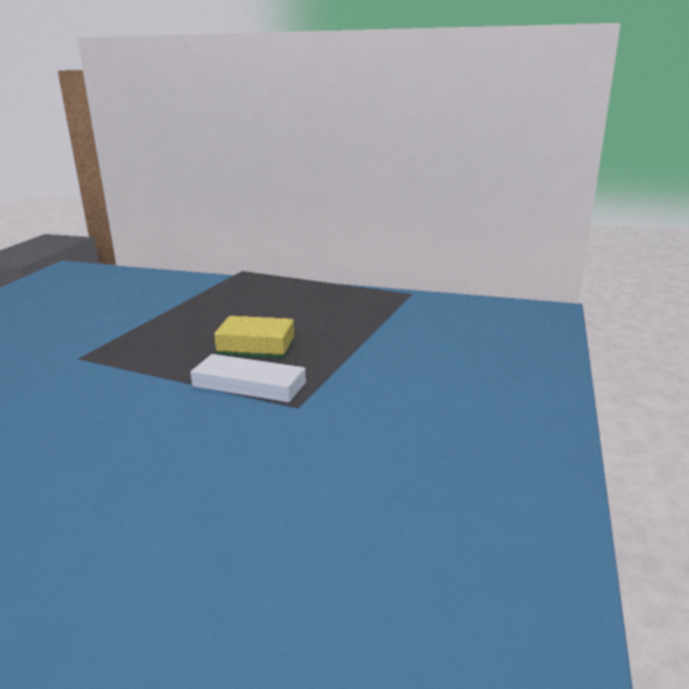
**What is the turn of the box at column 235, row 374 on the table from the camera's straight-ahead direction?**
70°

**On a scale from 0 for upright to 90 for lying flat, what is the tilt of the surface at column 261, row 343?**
0°

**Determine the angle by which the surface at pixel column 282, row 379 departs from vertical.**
88°

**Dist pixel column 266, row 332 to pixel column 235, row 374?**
11.1 centimetres

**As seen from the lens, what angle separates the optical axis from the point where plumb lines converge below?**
65°

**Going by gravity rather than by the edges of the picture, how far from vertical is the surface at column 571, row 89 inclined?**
0°

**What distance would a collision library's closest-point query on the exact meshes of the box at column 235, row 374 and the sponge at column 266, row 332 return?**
4.3 centimetres

